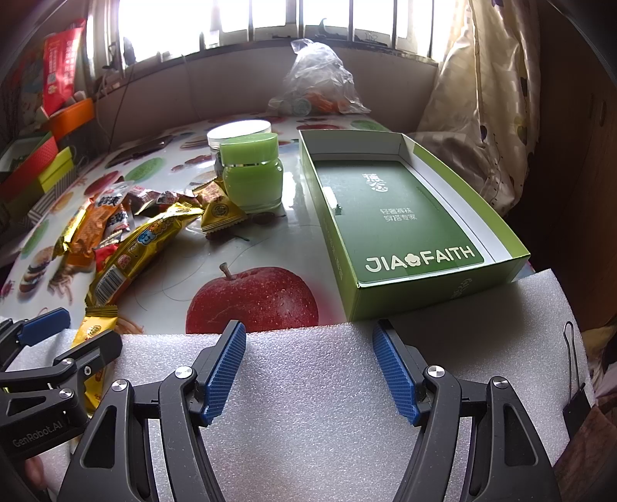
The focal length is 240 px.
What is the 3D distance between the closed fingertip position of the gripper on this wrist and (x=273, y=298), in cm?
3.1

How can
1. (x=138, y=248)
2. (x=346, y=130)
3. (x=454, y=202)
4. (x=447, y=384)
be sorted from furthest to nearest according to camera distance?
(x=346, y=130) > (x=454, y=202) > (x=138, y=248) > (x=447, y=384)

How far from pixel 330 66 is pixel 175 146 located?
36.3 cm

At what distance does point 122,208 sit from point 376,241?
269 millimetres

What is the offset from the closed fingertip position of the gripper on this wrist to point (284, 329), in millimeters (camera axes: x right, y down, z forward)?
(-14, 1, 2)

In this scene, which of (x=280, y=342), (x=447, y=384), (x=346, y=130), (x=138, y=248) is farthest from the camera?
(x=346, y=130)

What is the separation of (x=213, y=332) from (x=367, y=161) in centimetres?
26.5

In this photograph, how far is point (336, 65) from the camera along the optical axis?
0.38m

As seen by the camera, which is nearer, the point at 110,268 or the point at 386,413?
the point at 386,413

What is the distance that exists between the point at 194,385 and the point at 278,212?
16.3 cm

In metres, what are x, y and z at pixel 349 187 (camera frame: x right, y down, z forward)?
(0.043, -0.076, 0.230)

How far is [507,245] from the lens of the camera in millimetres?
144

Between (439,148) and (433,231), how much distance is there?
0.50 metres

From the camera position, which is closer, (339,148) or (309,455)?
(309,455)

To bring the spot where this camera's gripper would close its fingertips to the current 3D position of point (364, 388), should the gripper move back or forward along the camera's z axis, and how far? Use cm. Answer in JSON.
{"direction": "back", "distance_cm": 2.8}

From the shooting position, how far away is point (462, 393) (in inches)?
2.44

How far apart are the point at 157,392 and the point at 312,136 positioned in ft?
0.98

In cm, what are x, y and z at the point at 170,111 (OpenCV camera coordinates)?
(-39.6, -44.0, 49.9)

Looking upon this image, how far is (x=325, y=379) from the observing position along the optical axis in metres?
0.10

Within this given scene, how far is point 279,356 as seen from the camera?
11.4cm

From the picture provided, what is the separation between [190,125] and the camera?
506 mm

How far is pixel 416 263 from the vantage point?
0.16 meters

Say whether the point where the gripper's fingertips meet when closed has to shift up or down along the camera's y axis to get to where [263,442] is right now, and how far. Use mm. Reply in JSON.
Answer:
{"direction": "down", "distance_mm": 44}

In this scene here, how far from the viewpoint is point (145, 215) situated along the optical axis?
181 millimetres

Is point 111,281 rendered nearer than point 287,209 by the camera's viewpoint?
Yes

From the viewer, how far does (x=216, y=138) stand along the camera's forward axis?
0.20 metres

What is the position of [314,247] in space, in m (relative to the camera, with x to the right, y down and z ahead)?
(0.005, -0.012, 0.176)
